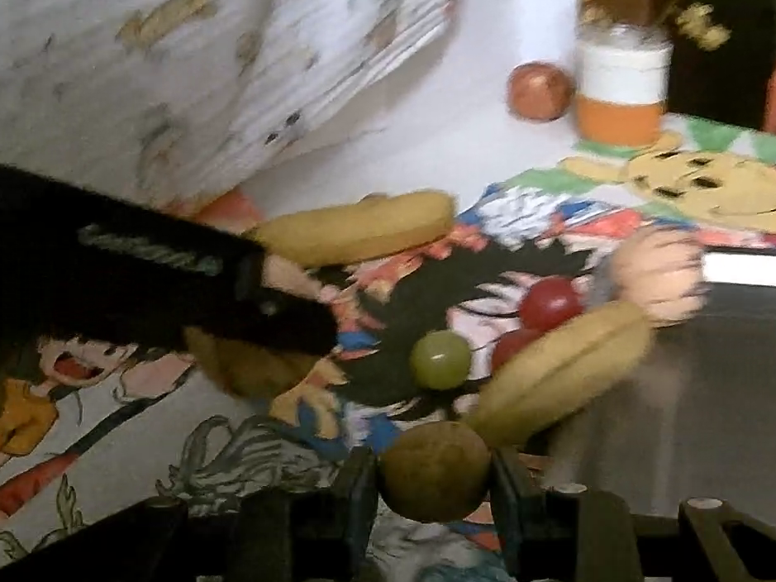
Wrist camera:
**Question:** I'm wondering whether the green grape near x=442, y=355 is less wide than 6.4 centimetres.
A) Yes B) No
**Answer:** A) Yes

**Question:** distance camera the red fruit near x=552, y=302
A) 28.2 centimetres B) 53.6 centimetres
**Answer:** A) 28.2 centimetres

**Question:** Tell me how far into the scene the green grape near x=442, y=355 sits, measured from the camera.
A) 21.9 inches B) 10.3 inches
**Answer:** B) 10.3 inches

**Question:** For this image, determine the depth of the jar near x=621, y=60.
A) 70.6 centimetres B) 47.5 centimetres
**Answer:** B) 47.5 centimetres

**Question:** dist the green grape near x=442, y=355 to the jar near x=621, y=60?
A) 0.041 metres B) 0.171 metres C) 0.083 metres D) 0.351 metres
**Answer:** D) 0.351 metres

